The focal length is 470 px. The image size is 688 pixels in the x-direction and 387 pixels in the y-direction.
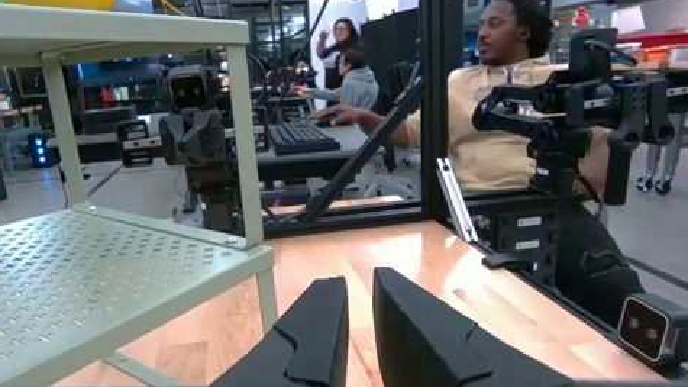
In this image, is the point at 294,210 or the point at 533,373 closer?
the point at 533,373

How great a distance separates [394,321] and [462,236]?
640 mm

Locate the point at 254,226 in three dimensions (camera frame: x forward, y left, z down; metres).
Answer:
(0.288, 0.056, 0.021)

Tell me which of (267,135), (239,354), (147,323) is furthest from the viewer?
(267,135)

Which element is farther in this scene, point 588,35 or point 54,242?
point 588,35

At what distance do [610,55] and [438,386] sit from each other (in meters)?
0.648

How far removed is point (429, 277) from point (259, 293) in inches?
13.26

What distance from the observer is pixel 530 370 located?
62mm

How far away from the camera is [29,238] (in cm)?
31.7

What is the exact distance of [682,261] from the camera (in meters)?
2.240

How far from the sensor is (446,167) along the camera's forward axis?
0.767 m

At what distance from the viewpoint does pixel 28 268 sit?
26.9 cm

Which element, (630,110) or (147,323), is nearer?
(147,323)

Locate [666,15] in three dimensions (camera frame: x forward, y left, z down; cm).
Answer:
(361.7, -236.0, -130.7)

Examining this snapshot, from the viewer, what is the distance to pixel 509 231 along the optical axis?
810 mm

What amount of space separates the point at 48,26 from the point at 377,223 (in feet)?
2.093

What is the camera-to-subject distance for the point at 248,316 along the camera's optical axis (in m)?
0.496

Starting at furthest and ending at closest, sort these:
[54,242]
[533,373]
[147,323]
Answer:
[54,242] → [147,323] → [533,373]

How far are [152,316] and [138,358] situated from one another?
9.57 inches

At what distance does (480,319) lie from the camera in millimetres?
477

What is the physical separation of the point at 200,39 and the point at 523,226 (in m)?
0.696

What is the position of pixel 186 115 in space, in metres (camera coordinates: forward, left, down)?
(0.530, 0.183, -0.090)

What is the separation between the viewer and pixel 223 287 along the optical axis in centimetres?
26.6
